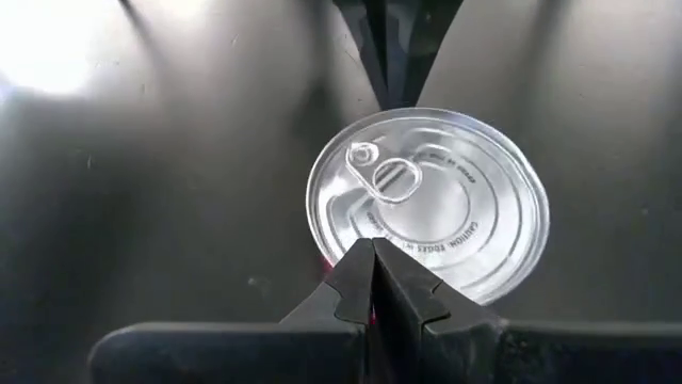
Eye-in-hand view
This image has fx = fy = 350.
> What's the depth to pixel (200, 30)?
I'd say 25.3 cm.
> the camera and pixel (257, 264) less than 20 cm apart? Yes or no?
Yes.
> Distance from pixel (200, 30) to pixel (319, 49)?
About 9.5 cm apart.
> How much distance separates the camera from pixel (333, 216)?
12.8 cm or so.
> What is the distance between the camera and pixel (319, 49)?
23.0 cm, roughly.
